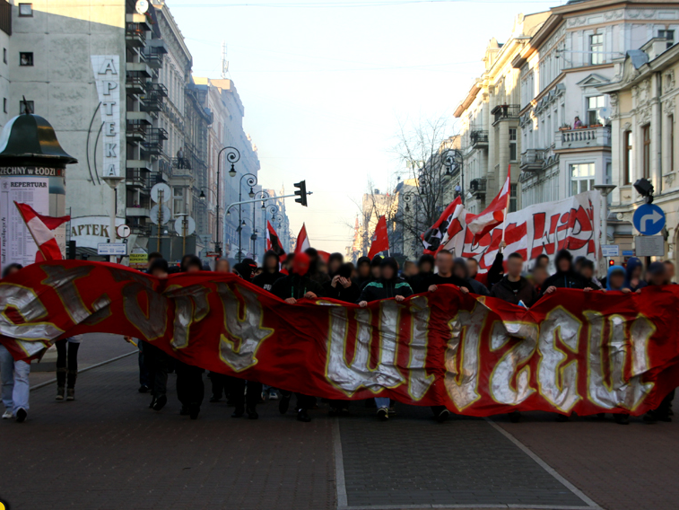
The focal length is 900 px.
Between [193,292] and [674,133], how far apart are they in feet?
102

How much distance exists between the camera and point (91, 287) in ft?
36.3

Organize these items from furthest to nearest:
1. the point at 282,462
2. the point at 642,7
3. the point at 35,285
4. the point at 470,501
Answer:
the point at 642,7
the point at 35,285
the point at 282,462
the point at 470,501

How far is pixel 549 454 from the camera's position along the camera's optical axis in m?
8.71

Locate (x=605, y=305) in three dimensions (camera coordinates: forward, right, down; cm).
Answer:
(1119, 333, 63)

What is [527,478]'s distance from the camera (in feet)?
25.0

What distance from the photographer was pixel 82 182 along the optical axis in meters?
63.0

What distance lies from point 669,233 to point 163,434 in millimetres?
32097

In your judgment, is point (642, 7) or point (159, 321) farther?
point (642, 7)

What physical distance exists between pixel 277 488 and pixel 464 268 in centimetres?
531

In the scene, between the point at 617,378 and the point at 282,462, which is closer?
the point at 282,462

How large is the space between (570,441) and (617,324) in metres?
2.23

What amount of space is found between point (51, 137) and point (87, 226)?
39.0 feet

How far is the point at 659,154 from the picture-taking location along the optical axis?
128 ft

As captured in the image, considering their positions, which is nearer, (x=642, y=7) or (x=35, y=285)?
(x=35, y=285)

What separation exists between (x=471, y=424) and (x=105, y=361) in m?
10.7

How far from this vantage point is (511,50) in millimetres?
73788

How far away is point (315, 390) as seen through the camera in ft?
35.9

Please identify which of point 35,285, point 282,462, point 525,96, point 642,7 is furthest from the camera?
point 525,96

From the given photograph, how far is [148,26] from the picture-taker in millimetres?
64990

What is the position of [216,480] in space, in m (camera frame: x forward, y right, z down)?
(7.60, -1.03, 1.89)

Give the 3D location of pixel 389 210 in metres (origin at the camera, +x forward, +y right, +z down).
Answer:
(78.62, 4.39, -3.88)

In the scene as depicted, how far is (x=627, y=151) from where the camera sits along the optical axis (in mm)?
43800
